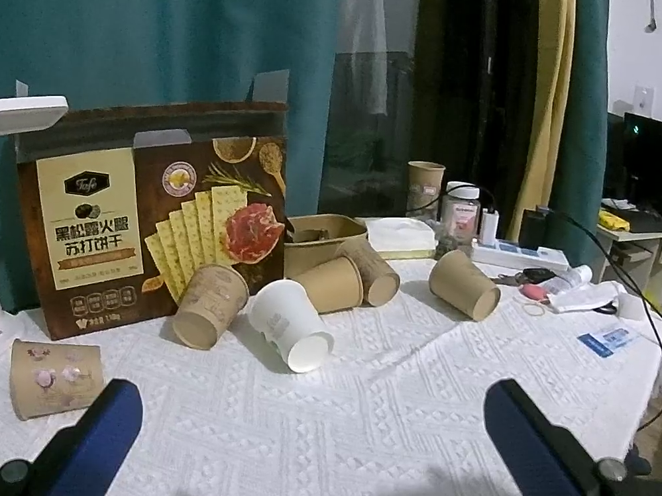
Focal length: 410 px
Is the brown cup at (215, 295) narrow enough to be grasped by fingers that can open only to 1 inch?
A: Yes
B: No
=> B: No
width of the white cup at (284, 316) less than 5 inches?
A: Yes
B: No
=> A: Yes
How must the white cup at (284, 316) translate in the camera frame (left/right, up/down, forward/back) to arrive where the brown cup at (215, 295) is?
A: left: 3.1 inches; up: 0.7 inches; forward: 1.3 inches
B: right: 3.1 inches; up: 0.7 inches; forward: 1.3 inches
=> A: left: 3.1 inches; up: 0.7 inches; forward: 1.3 inches
